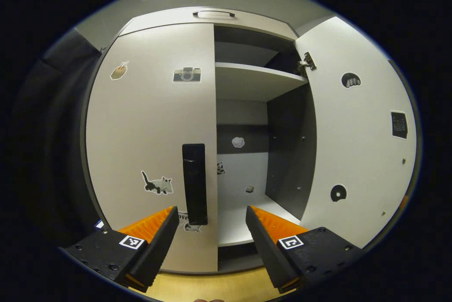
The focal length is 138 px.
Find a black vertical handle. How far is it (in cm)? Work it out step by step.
Pixel: (194, 184)
Edge pixels: (184, 185), (206, 184)
Size in pixels = √((206 − 184)² + (185 − 184)²) = 22 px
True size ≈ 2.9 cm
Depth = focal length × true size / size in pixels = 138 × 2.9 / 22 = 18.2 cm
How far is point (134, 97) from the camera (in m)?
0.20
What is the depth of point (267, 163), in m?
0.58
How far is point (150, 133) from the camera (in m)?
0.20
